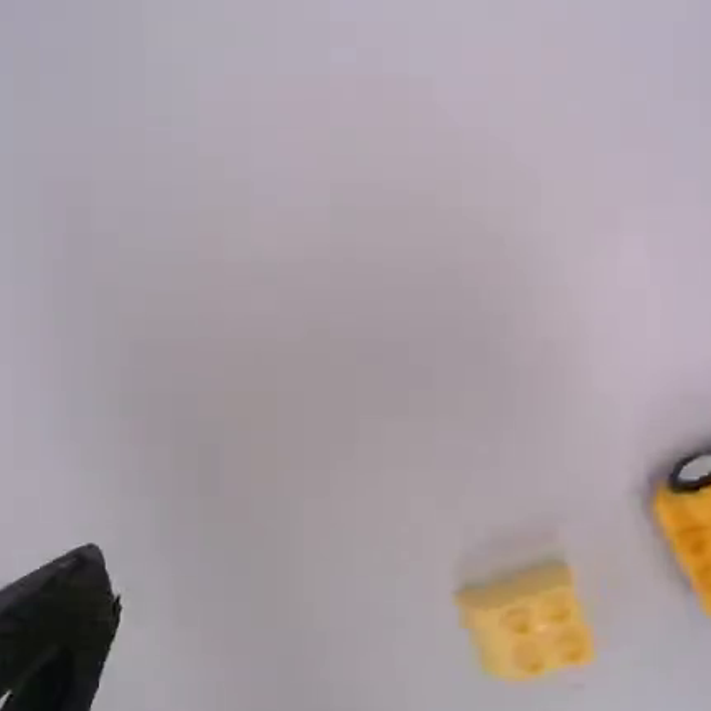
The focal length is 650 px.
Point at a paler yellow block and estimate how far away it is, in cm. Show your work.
Position in the image: (525, 619)
Endpoints: (474, 641), (579, 608)
Size in the image = √((579 − 474)² + (641 − 608)²) = 110 px
Actual size ≈ 4.4 cm
Depth = focal length × actual size ÷ size in the image = 650 × 4.4 ÷ 110 = 26.0 cm
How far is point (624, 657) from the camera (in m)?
0.260
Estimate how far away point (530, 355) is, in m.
0.251
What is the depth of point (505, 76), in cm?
24.2
